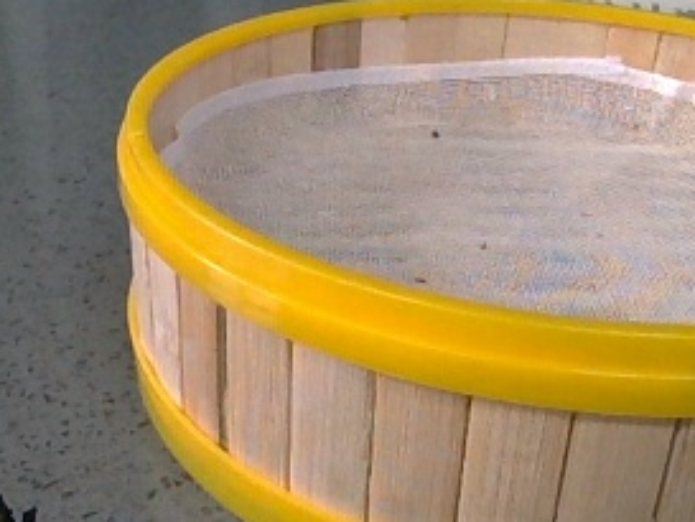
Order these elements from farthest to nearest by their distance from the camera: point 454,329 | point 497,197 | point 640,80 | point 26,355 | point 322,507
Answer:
point 640,80 > point 497,197 > point 26,355 > point 322,507 > point 454,329

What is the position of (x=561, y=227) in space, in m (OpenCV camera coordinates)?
(0.061, -0.009, 0.290)

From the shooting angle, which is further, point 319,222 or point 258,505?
point 319,222

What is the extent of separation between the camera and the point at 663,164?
33.1cm

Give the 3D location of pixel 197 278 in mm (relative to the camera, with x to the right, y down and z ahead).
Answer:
(-29, 4, 197)

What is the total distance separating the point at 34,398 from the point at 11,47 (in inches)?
12.03

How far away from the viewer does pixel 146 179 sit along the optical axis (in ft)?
0.710

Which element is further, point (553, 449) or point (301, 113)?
point (301, 113)

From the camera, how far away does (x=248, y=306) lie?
0.188 meters

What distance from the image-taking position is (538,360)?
0.547 ft

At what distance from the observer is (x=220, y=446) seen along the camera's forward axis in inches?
8.42

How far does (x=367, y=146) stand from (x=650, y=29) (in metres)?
0.105

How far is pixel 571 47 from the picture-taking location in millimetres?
357

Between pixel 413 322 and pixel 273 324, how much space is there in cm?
2.7

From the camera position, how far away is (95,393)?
25.6cm

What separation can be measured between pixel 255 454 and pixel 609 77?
21.2 cm

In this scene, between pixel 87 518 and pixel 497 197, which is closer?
pixel 87 518

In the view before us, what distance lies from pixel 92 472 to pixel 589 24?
0.745 feet

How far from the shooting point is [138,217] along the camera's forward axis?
8.53 inches

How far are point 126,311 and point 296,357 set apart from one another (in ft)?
0.386

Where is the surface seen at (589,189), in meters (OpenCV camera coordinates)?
(0.074, -0.022, 0.314)

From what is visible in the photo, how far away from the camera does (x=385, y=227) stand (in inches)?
11.18

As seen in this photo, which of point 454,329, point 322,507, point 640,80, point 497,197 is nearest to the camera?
point 454,329
